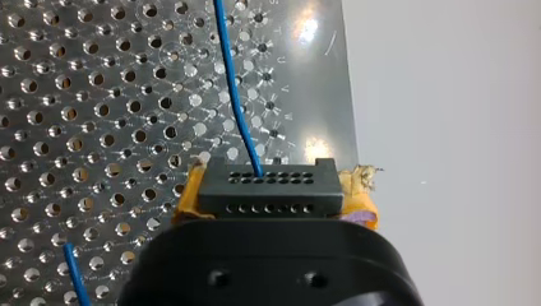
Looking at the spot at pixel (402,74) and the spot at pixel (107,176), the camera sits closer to the spot at pixel (107,176).
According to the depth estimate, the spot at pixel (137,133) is 25.5 cm from the camera.
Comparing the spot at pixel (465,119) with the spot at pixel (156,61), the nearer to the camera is the spot at pixel (156,61).
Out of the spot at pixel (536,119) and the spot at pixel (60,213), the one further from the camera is the spot at pixel (536,119).
